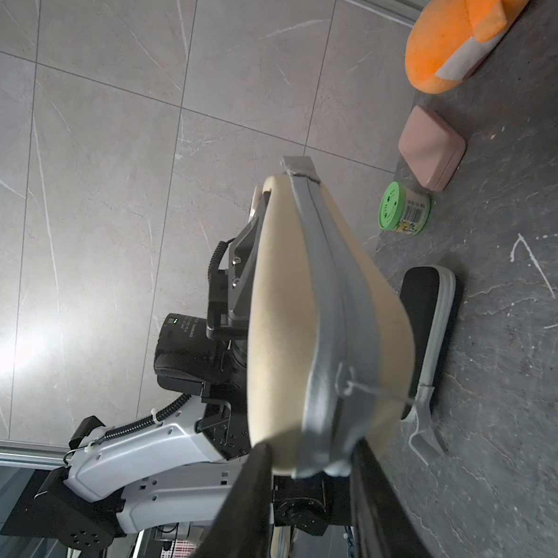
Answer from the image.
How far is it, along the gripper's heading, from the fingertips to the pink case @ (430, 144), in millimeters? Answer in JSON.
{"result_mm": 398}

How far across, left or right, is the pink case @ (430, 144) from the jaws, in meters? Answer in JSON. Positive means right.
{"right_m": 0.153}

